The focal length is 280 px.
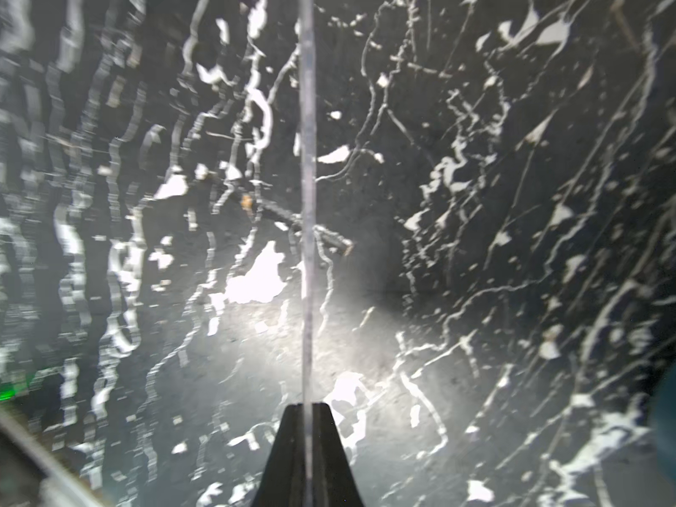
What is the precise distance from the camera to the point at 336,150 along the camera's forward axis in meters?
0.141

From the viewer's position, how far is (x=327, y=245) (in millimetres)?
147

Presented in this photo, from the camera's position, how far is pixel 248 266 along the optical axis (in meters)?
0.157

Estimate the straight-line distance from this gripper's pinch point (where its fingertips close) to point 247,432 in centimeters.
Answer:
10.3

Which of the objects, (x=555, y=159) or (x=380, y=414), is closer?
(x=555, y=159)

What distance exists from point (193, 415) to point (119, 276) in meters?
0.101

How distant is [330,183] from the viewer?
0.143 m

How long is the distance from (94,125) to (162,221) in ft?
0.250

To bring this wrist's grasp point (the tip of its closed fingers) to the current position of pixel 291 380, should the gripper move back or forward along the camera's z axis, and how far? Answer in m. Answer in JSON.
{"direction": "forward", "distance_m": 0.066}

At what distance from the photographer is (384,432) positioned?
0.152m

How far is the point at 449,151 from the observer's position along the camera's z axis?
0.132 meters

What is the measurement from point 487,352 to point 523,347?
0.014 meters

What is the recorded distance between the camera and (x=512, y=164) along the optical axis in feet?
0.419

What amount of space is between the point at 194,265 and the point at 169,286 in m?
0.024

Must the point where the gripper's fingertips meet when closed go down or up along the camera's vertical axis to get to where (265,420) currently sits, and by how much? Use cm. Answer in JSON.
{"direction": "down", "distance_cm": 4.2}

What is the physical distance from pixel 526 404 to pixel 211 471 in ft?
0.619

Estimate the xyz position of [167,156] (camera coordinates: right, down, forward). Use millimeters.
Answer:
(-103, -54, 160)

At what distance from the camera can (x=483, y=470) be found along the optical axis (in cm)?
14.4

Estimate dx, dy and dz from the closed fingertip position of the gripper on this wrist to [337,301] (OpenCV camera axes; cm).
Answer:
(0.9, -2.8, 5.5)

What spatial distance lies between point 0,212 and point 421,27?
31.6cm

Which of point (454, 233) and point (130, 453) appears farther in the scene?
point (130, 453)

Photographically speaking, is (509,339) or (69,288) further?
(69,288)

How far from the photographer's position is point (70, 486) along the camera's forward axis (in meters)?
0.215

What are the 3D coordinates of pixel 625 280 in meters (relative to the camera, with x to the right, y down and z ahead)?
(0.112, 0.010, 0.125)

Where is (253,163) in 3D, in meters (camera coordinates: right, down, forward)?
(-0.047, -0.045, 0.150)
